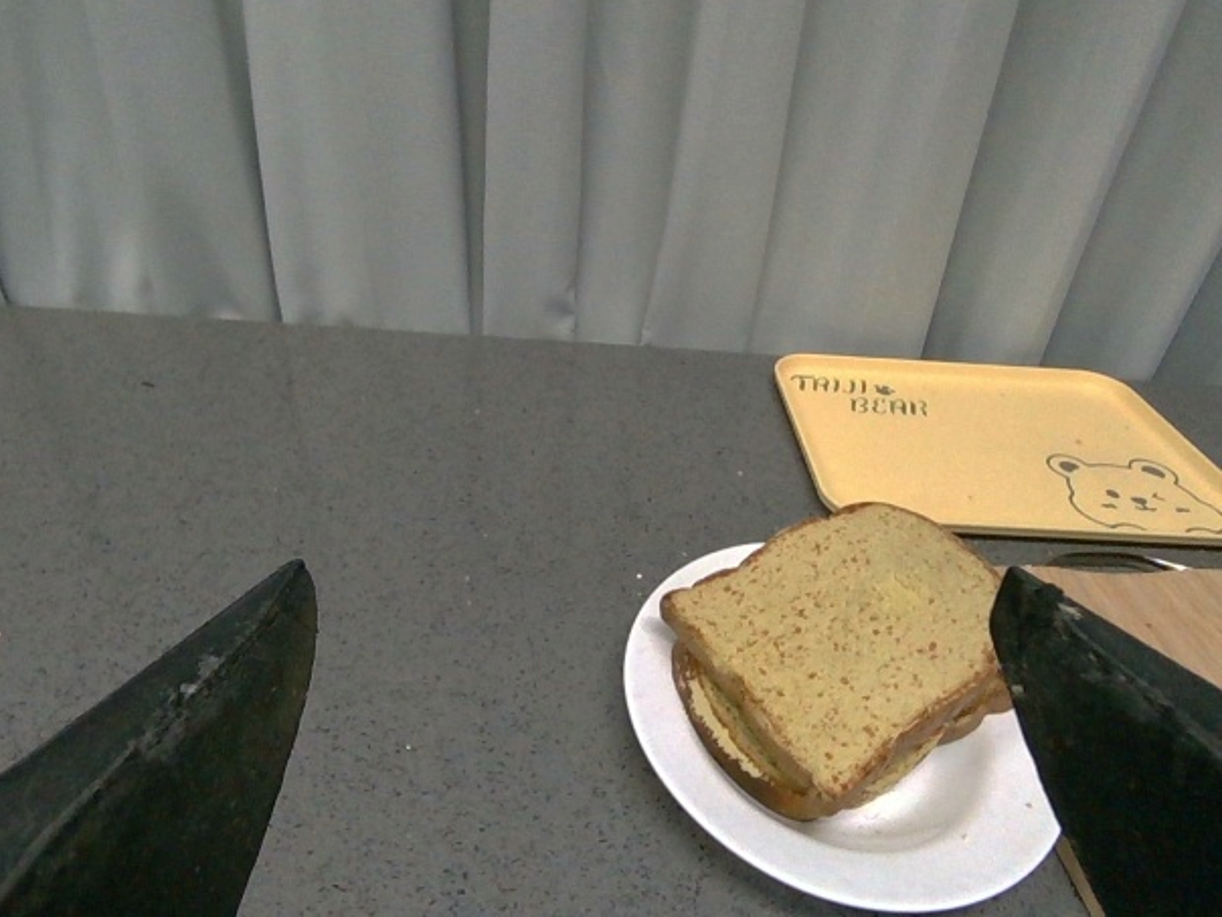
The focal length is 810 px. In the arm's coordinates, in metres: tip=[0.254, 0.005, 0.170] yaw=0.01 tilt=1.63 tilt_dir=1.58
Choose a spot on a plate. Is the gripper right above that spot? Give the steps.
Plate: pixel (899, 845)
Where the gripper would land: below the picture
Offset right in the picture ≈ 0.133 m
Offset up in the picture ≈ 0.142 m
Picture right, in the arm's axes = (cos(yaw), sin(yaw)) = (cos(0.01), sin(0.01)) = (1.000, 0.010)
Picture up, in the arm's axes = (-sin(yaw), cos(yaw)) = (-0.010, 1.000)
Move = offset right × picture right + offset up × picture up = 0.133 × (1.000, 0.010) + 0.142 × (-0.010, 1.000) = (0.132, 0.143) m
Goal = tip + move = (0.254, 0.005) + (0.132, 0.143) = (0.386, 0.148) m
Distance to move = √(0.132² + 0.143²) = 0.195 m
Lined up (within 0.02 m)? 0.195 ≥ 0.02, so no
